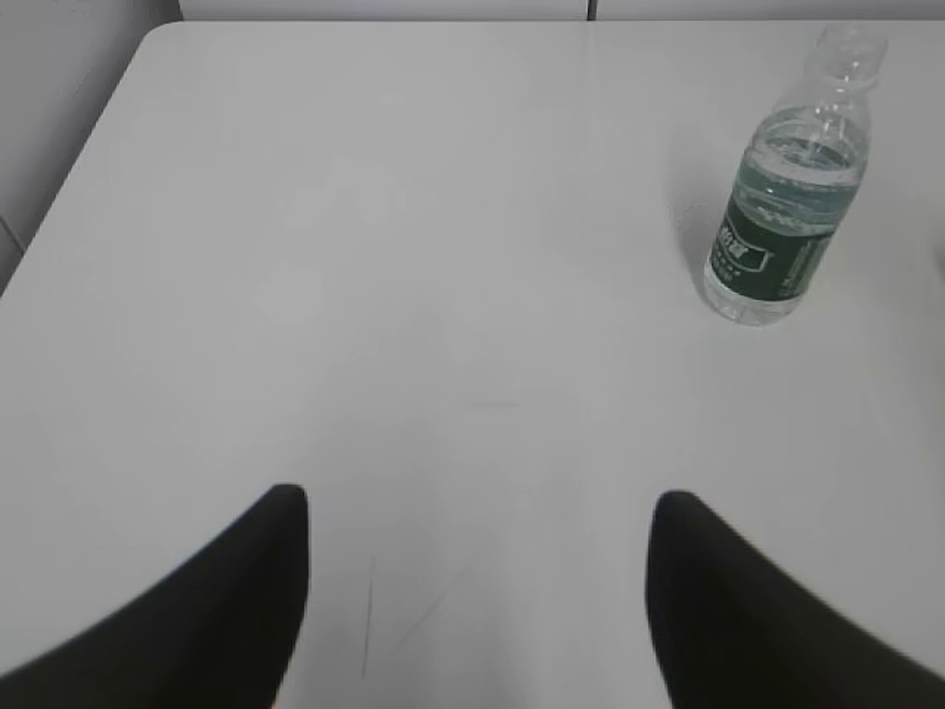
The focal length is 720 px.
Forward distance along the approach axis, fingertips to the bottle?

27.6 cm.

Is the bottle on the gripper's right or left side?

Right.

